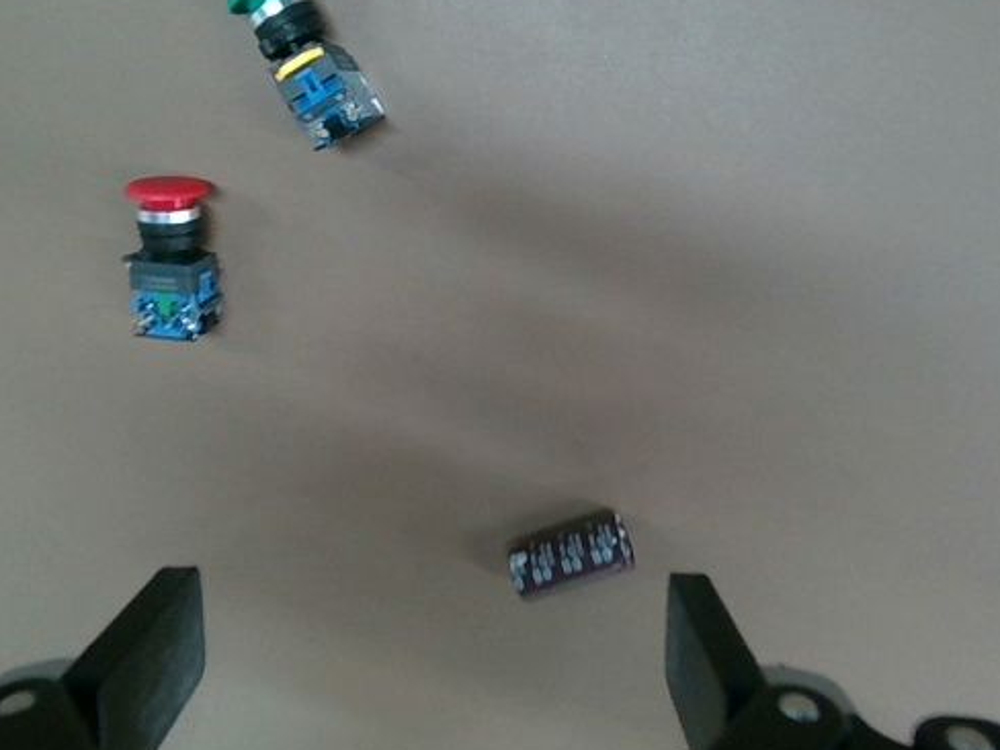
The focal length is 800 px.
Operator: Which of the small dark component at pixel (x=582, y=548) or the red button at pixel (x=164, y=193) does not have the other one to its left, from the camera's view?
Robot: The red button
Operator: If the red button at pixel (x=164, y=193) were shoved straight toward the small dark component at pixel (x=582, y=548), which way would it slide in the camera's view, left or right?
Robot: Right
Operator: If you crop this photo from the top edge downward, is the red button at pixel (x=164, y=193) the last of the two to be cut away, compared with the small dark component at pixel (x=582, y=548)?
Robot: No
